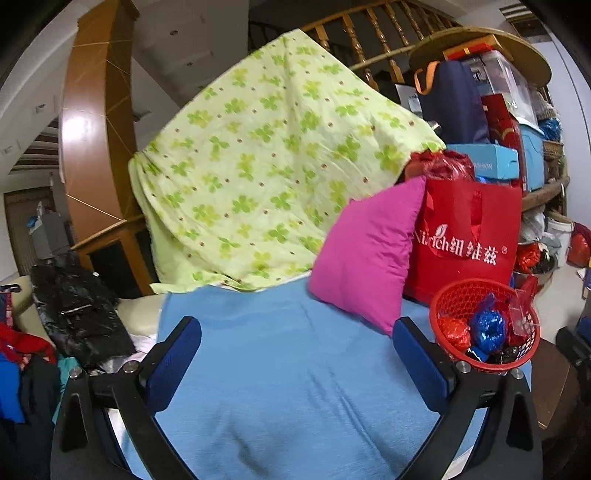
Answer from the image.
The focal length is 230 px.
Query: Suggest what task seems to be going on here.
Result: Possibly tidying or handling the bedding, though nothing is clearly being gripped yet.
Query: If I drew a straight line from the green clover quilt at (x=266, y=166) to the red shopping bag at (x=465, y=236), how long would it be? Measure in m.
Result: Approximately 0.959 m.
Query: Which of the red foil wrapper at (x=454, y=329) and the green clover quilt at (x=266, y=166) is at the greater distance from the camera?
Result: The green clover quilt.
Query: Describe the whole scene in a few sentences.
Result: A two-jawed gripper reaches toward a cluttered indoor area where a blue cloth is spread beneath a pale green leaf-patterned cover and a magenta pillow. To the right are a red bag, a basket of wrapped items and crowded shelves, while a black plastic bag and clothes are piled on the left. A wooden railing and a brown pillar rise in the background.
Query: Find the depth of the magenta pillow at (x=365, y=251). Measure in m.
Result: Approximately 0.544 m.
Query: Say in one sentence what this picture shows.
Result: It shows a gripper in front of a messy home space with bedding, a pillow, bags, a basket of wrapped items and packed shelves.
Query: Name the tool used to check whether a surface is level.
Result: A spirit level
